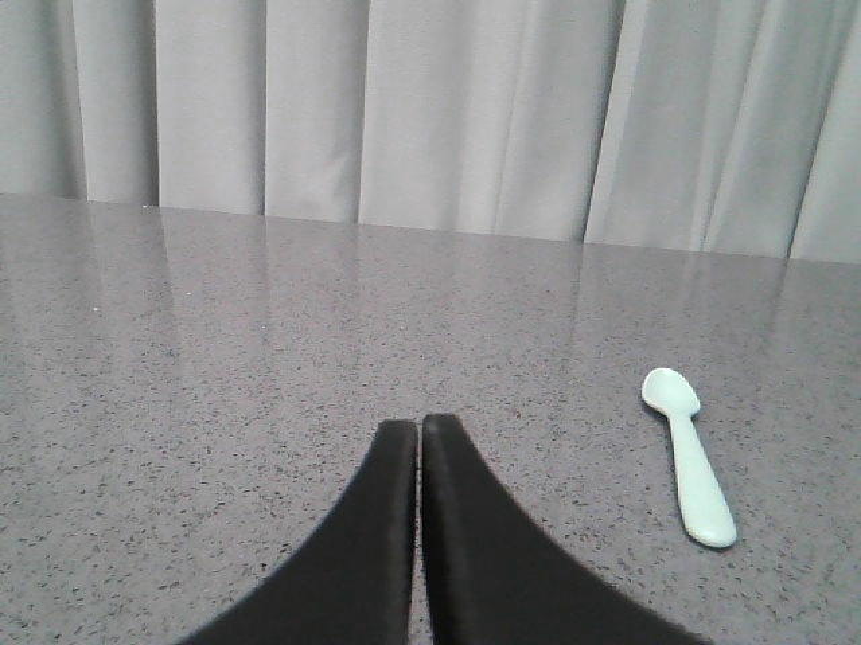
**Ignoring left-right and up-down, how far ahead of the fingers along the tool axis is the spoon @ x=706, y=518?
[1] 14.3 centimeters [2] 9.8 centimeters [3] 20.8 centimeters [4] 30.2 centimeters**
1

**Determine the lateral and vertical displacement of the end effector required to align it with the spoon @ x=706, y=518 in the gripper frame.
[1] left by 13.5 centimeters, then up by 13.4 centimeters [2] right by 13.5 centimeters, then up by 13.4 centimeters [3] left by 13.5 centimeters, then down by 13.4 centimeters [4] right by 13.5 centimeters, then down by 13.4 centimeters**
4

